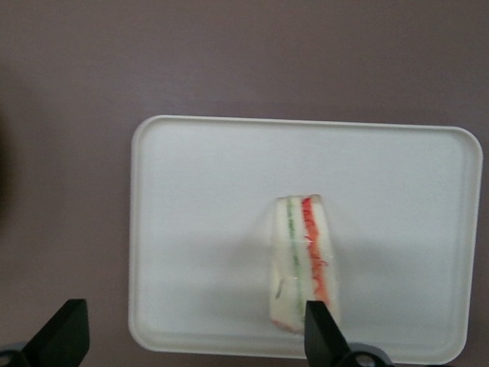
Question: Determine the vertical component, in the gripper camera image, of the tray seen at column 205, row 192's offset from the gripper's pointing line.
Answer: up: 0.5 cm

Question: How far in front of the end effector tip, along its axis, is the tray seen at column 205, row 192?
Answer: 25.2 cm

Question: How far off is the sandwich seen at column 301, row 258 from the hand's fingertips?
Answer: 24.6 cm

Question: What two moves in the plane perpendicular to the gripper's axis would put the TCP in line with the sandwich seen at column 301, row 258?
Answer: right: 9.2 cm, down: 6.1 cm

